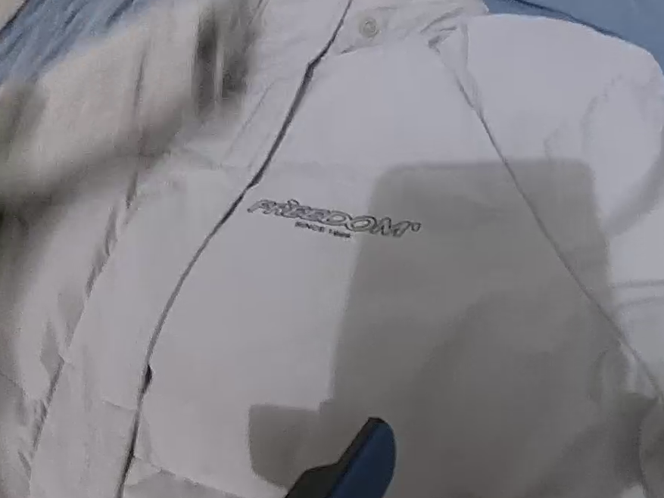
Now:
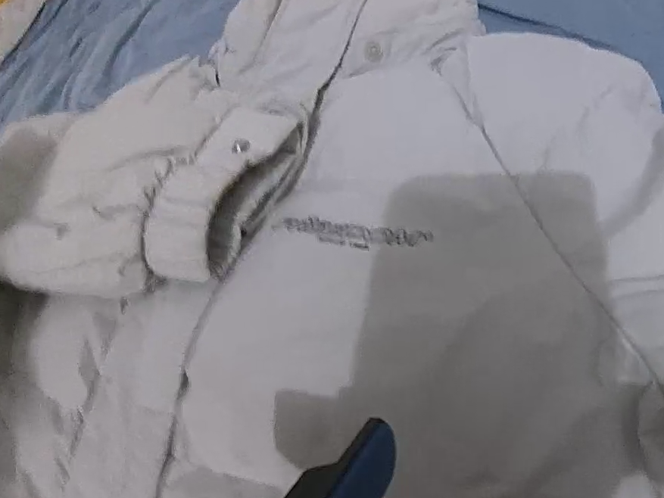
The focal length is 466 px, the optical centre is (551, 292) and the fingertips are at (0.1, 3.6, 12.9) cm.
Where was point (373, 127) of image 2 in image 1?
[363, 106]
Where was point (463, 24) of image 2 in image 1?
[465, 4]
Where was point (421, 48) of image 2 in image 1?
[419, 26]
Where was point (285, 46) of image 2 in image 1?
[277, 19]
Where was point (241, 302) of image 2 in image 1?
[211, 289]
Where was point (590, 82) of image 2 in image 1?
[598, 71]
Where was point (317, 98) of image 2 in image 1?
[306, 73]
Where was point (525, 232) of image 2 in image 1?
[523, 228]
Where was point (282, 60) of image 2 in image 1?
[272, 34]
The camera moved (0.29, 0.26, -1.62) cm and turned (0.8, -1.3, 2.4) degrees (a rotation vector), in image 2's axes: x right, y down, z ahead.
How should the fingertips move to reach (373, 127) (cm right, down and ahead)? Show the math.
Same point in image 1: (363, 106)
Lens distortion: too large to triangulate
Depth ≈ 20.8 cm
Right of the camera ≈ -8.8 cm
Down from the camera ≈ -8.2 cm
From the fingertips = (right, down, depth) - fingertips = (-8.8, -8.2, 20.8) - (0.1, 3.6, 12.9) = (-8.9, -11.8, 7.9) cm
Between the fingers? no
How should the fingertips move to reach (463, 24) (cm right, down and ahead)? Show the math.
Same point in image 1: (465, 4)
Lens distortion: too large to triangulate
Depth ≈ 24.8 cm
Right of the camera ≈ -5.4 cm
Down from the camera ≈ -16.4 cm
From the fingertips = (right, down, depth) - fingertips = (-5.4, -16.4, 24.8) - (0.1, 3.6, 12.9) = (-5.5, -20.0, 11.9) cm
Between the fingers? no
